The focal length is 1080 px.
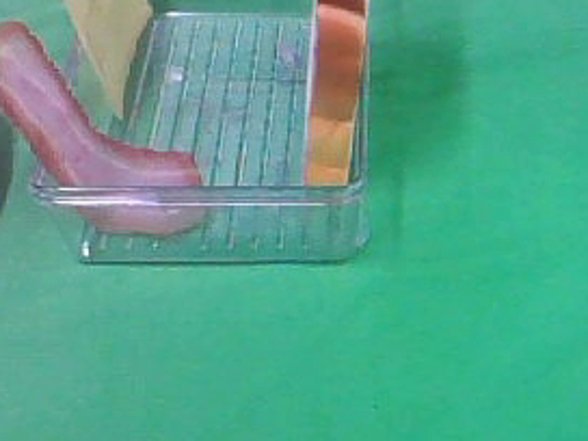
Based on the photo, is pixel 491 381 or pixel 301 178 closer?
pixel 491 381

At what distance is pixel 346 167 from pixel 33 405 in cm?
15.6

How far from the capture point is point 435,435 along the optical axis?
40.4 cm

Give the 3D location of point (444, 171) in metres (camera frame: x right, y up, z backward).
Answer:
(0.070, 0.023, -0.499)

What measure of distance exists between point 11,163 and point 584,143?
10.53 inches

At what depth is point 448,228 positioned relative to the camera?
475 mm

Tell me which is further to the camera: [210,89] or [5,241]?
[210,89]

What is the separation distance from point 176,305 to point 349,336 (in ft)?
0.24

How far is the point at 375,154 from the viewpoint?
0.51 meters

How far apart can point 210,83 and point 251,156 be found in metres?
0.06

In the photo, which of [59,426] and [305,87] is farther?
[305,87]

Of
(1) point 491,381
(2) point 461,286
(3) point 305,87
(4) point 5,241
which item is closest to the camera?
(1) point 491,381

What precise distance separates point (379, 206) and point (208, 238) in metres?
0.08

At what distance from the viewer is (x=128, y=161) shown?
1.544 ft

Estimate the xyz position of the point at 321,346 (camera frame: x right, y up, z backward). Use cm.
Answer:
(1.1, -5.1, -43.7)

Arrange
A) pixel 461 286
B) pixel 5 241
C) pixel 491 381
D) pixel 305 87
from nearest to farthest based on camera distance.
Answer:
pixel 491 381
pixel 461 286
pixel 5 241
pixel 305 87

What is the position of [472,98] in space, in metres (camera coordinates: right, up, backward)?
(0.088, 0.061, -0.531)

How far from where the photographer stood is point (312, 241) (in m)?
0.47

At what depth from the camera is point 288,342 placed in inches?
17.32

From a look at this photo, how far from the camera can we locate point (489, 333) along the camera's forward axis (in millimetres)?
434

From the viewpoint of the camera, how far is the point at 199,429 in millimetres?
416

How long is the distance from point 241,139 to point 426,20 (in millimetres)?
127

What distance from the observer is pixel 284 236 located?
469mm
